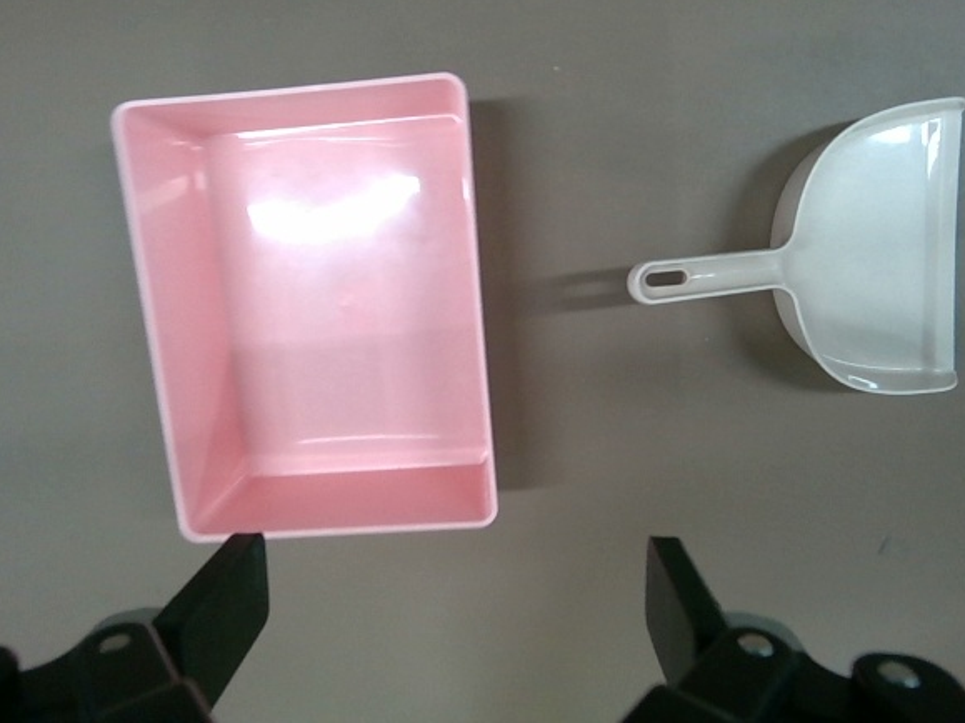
Give the sideways, vertical and forward/back distances from the fingertips to the handle at (722, 274). In centimetres, please. -> Right 17.5 cm, up 7.6 cm, forward 31.7 cm
